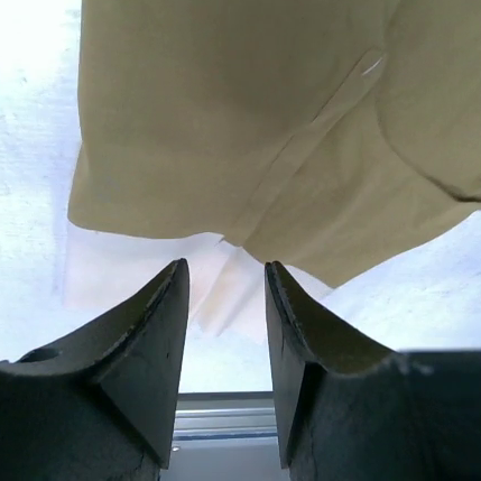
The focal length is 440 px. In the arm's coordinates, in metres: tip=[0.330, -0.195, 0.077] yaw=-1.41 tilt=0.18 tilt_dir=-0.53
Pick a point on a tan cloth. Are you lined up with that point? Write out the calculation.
Tan cloth: pixel (318, 104)
Spot straight below the gripper: (218, 159)
Offset right in the picture ~ 0.043 m
Offset up in the picture ~ 0.026 m
Picture right, in the arm's axes = (cos(yaw), sin(yaw)) = (cos(-1.41), sin(-1.41)) = (0.160, -0.987)
Picture up, in the arm's axes = (-sin(yaw), cos(yaw)) = (0.987, 0.160)
Move = offset right * picture right + offset up * picture up = 0.043 * (0.160, -0.987) + 0.026 * (0.987, 0.160) = (0.033, -0.038) m
Goal = tip + move = (0.330, -0.195) + (0.033, -0.038) = (0.363, -0.233) m
Distance to move = sqrt(0.033**2 + (-0.038)**2) = 0.050 m
Lined up (within 0.02 m)? 0.050 >= 0.02, so no
